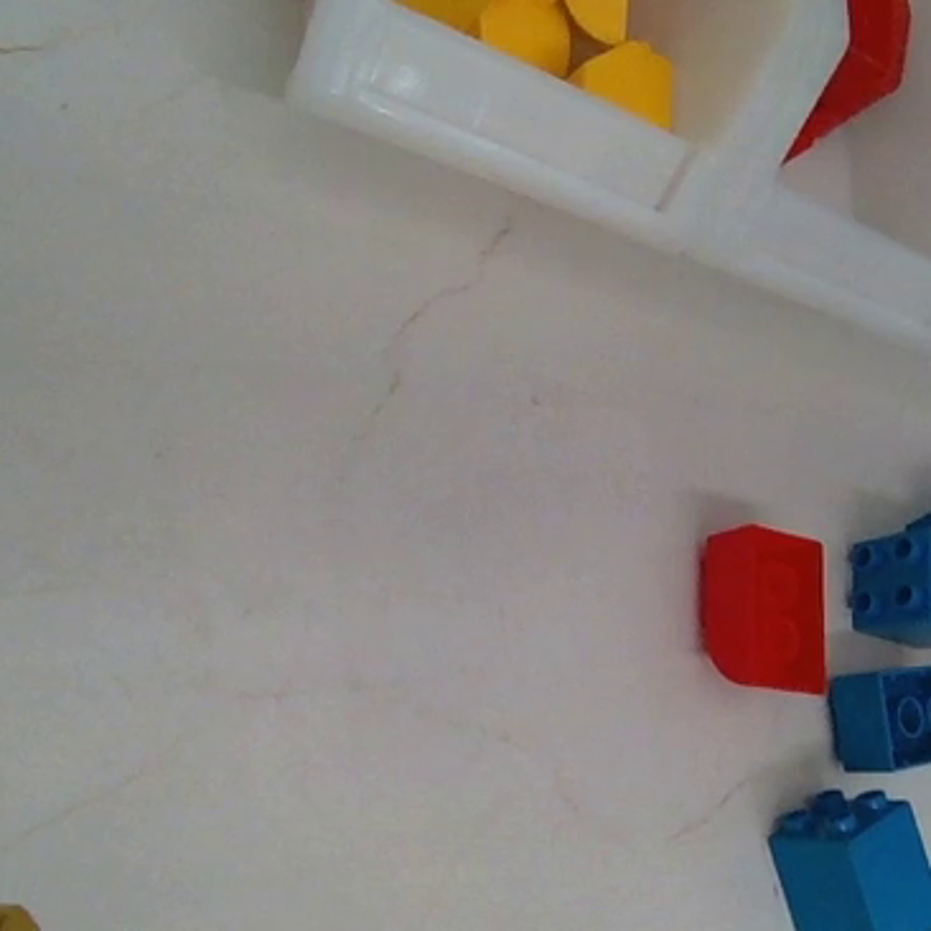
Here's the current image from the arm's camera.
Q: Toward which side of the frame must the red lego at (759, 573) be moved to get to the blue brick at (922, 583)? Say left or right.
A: right
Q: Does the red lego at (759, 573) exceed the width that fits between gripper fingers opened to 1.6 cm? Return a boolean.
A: true
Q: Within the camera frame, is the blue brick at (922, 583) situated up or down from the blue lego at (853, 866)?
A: up
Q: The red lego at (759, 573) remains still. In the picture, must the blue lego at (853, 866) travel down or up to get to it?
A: up
